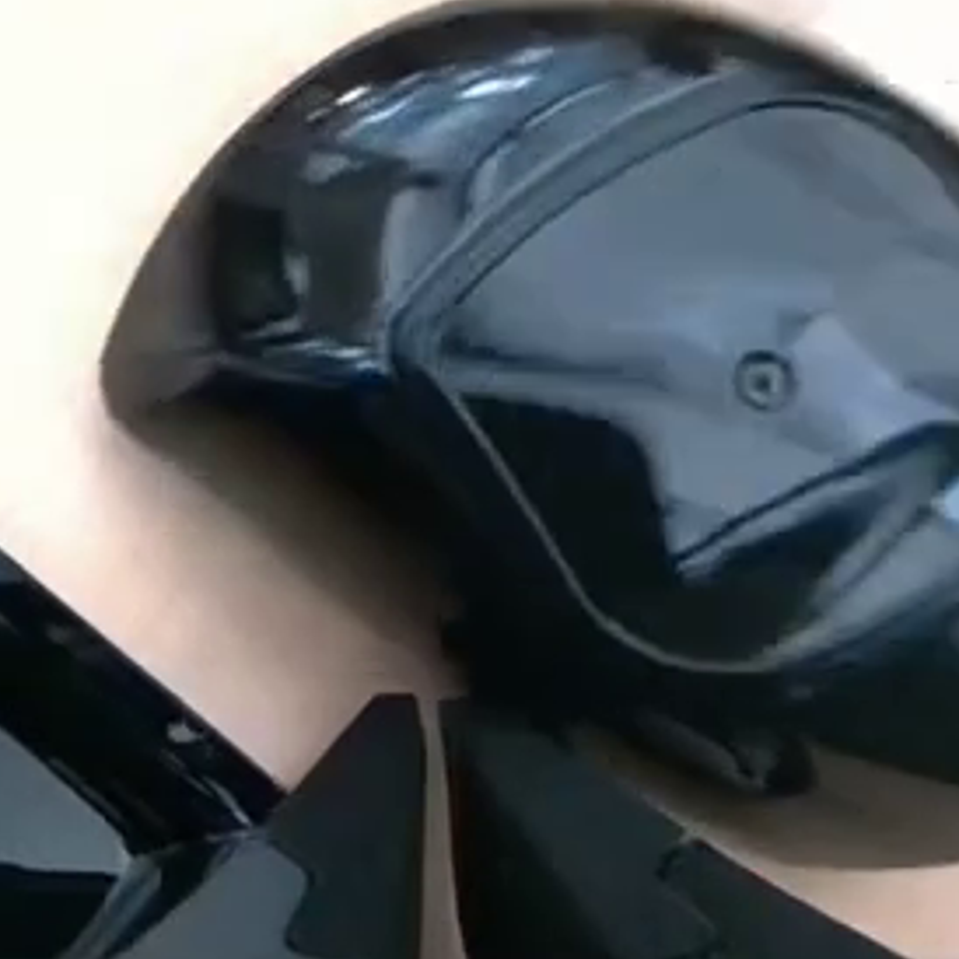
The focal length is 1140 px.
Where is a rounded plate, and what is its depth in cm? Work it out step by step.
Position in the image: (750, 442)
Opposite edges: (577, 687), (930, 119)
Size in pixels = √((930 - 577)² + (687 - 119)²) = 669 px
Real size ≈ 5.4 cm
Distance from the camera = focal length · real size / size in pixels = 1140 · 5.4 / 669 = 9.2 cm
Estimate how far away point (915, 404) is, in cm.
8.5
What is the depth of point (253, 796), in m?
0.10
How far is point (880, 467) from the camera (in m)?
0.09
